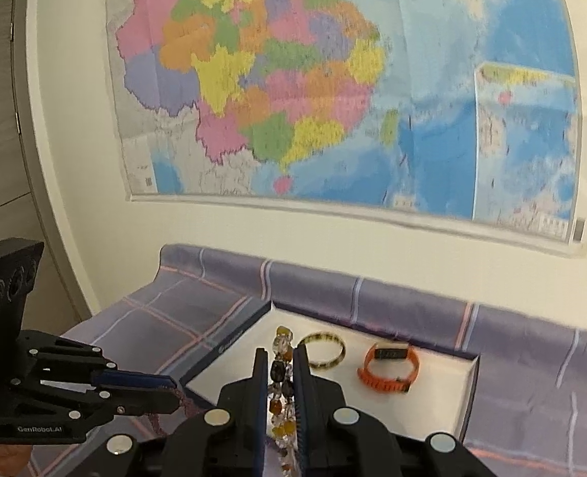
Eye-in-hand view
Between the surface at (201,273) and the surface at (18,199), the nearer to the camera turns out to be the surface at (201,273).
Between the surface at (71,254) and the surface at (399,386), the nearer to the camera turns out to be the surface at (399,386).
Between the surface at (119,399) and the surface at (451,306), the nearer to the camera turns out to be the surface at (119,399).
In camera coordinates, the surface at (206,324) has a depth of 453 millimeters.
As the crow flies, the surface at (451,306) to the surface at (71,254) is 1537 millimeters.
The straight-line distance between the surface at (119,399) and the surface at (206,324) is 308 millimeters.
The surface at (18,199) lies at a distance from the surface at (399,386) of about 1530 millimeters.
